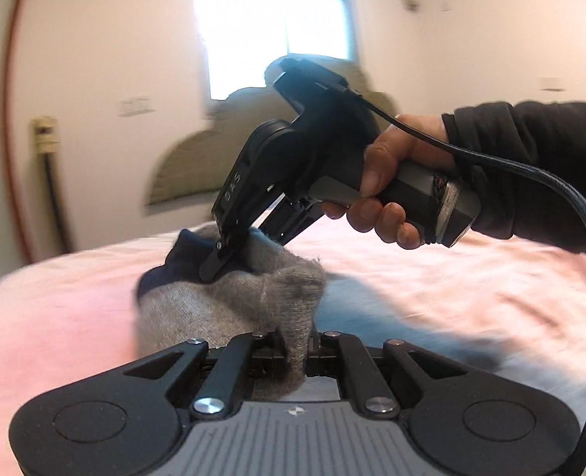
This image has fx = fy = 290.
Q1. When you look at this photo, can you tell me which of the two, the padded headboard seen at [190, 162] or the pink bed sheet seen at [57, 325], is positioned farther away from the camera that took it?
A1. the padded headboard

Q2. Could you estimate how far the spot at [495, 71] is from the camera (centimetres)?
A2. 153.9 centimetres

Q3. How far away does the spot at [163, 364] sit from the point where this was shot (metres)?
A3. 0.079 metres

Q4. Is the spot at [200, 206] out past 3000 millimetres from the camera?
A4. no

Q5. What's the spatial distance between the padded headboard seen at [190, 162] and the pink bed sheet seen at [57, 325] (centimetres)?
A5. 127.2 centimetres

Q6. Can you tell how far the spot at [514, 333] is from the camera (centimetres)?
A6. 24.9 centimetres

